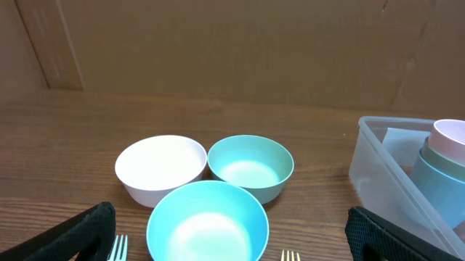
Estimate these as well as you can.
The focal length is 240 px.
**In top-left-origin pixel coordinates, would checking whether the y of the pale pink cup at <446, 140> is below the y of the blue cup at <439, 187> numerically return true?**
yes

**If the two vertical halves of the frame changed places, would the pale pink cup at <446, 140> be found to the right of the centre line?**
no

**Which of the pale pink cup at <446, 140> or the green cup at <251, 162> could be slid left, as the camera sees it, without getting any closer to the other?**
the green cup

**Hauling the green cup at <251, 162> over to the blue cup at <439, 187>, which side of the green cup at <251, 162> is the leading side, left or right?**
right

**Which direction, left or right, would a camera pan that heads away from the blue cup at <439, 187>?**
left

